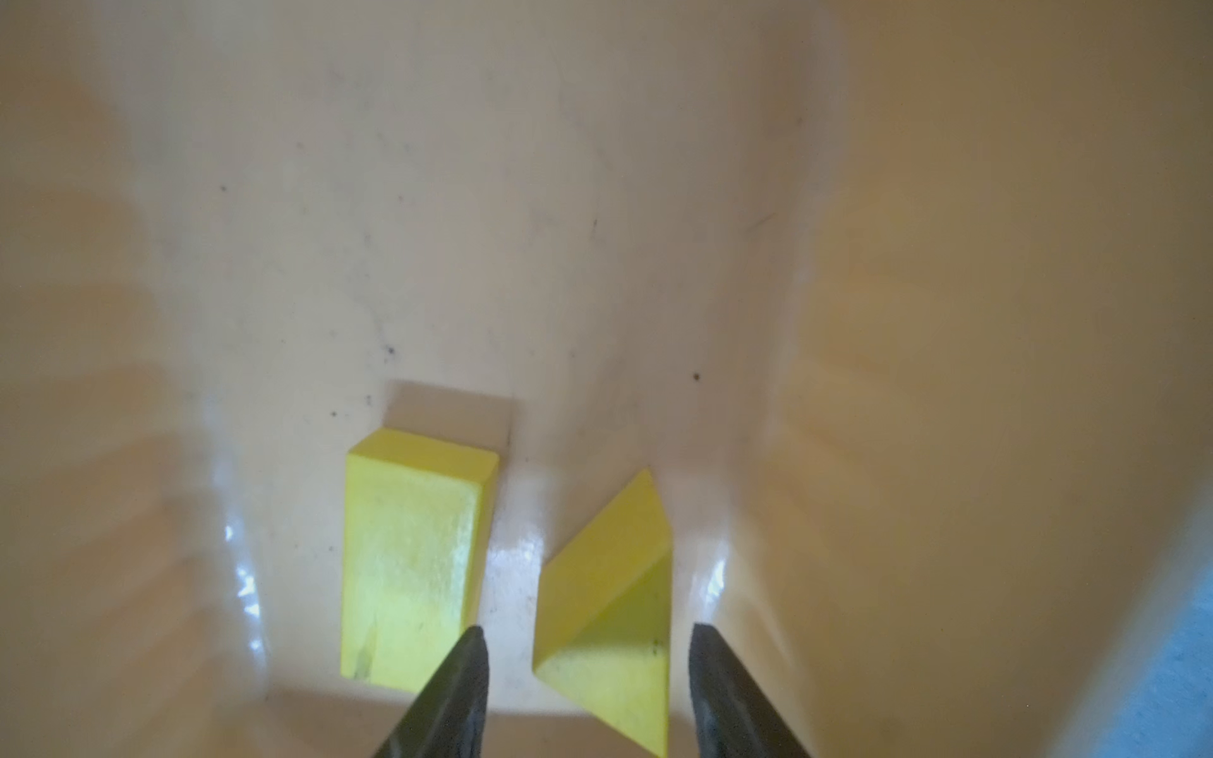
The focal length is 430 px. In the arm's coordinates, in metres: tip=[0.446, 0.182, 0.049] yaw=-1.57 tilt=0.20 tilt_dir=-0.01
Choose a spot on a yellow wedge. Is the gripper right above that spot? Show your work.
Yellow wedge: pixel (611, 592)
Going straight down, the gripper lands at: (591, 643)
Offset right in the picture ≈ 0.003 m
Offset up in the picture ≈ 0.018 m
Picture right, in the arm's axes = (cos(yaw), sin(yaw)) = (cos(-1.57), sin(-1.57)) = (0.001, -1.000)
Picture up, in the arm's axes = (-sin(yaw), cos(yaw)) = (1.000, 0.001)
Move = offset right × picture right + offset up × picture up = 0.003 × (0.001, -1.000) + 0.018 × (1.000, 0.001) = (0.018, -0.003) m
New position = tip + move = (0.446, 0.182) + (0.018, -0.003) = (0.464, 0.179) m
Length of the move = √(0.018² + (-0.003)²) = 0.018 m
Lined up (within 0.02 m)? 0.018 < 0.02, so yes
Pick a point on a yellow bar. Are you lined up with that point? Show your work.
Yellow bar: pixel (405, 557)
Going straight down, the gripper lands at: (591, 643)
Offset right in the picture ≈ -0.042 m
Offset up in the picture ≈ 0.018 m
Picture right, in the arm's axes = (cos(yaw), sin(yaw)) = (cos(-1.57), sin(-1.57)) = (0.001, -1.000)
Picture up, in the arm's axes = (-sin(yaw), cos(yaw)) = (1.000, 0.001)
Move = offset right × picture right + offset up × picture up = -0.042 × (0.001, -1.000) + 0.018 × (1.000, 0.001) = (0.018, 0.042) m
New position = tip + move = (0.446, 0.182) + (0.018, 0.042) = (0.464, 0.224) m
Length of the move = √(0.018² + 0.042²) = 0.046 m
Lined up (within 0.02 m)? 0.046 ≥ 0.02, so no
